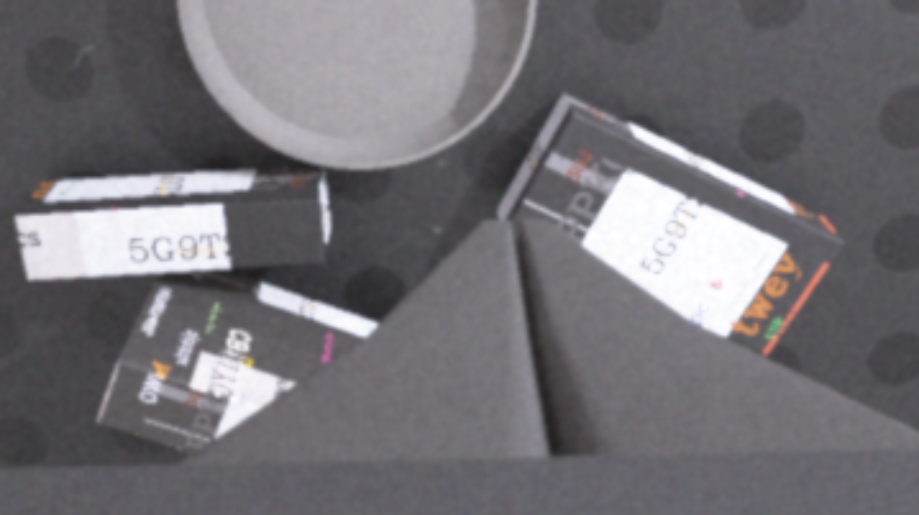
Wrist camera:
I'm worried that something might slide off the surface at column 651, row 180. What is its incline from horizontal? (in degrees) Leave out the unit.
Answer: 0
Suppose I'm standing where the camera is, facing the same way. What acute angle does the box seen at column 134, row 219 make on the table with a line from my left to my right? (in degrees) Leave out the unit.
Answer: 3
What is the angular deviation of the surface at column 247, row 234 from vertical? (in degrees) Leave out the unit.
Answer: 90
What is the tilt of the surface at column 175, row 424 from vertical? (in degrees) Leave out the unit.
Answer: 90
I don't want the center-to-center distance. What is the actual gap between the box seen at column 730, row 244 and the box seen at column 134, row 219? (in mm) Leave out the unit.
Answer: 66
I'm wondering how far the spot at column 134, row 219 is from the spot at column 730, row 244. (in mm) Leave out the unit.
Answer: 219
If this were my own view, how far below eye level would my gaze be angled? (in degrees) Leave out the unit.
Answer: 64
